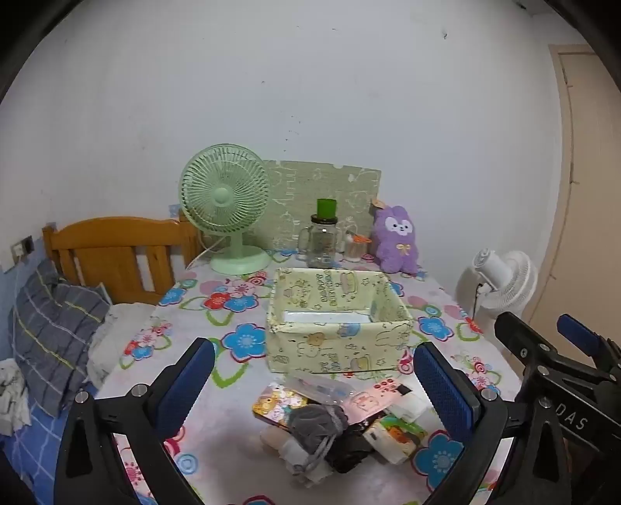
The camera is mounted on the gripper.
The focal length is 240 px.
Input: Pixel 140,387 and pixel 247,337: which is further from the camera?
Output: Pixel 247,337.
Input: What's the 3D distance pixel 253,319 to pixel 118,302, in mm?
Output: 786 millimetres.
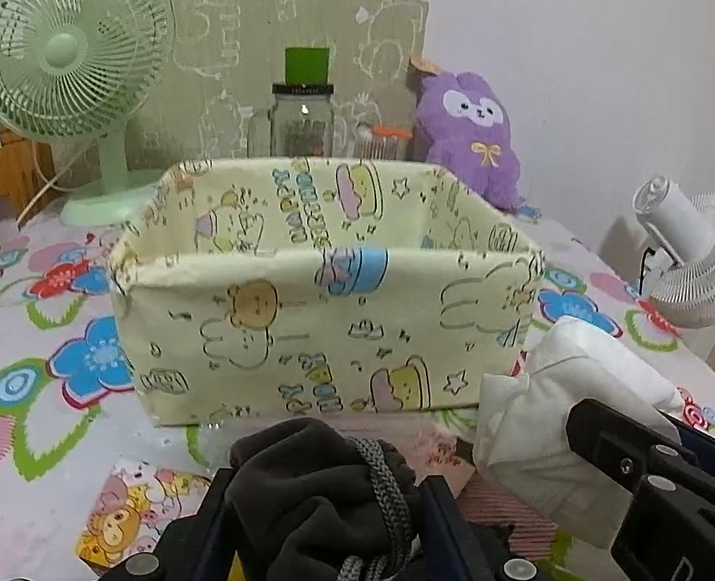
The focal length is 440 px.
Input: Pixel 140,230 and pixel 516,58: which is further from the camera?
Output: Pixel 516,58.
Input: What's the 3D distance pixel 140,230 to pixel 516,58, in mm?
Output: 657 millimetres.
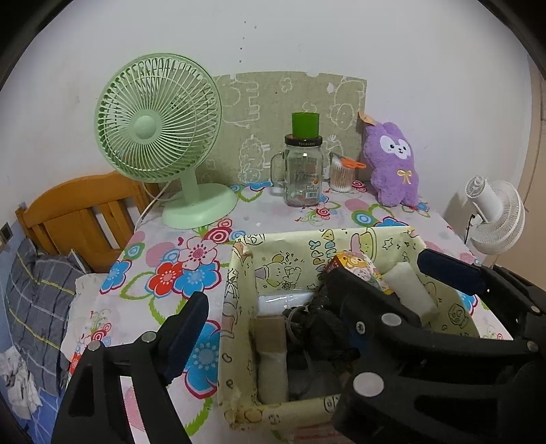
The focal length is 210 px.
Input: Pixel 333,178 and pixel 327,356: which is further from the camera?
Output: Pixel 333,178.
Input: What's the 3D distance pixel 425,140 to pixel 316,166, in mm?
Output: 418 millimetres.
